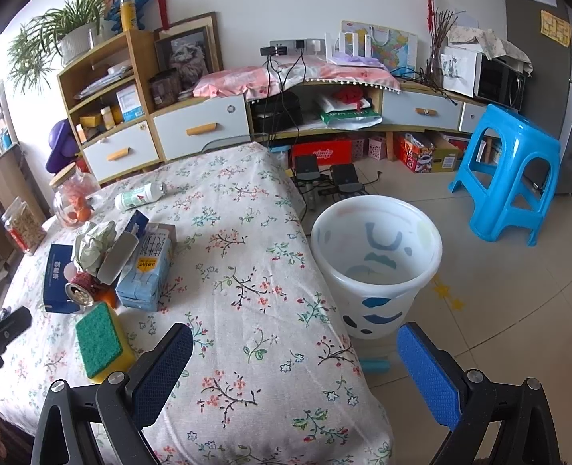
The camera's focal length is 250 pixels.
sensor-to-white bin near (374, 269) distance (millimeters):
476
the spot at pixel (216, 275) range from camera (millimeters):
283
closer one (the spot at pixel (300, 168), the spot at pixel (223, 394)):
spot at pixel (223, 394)
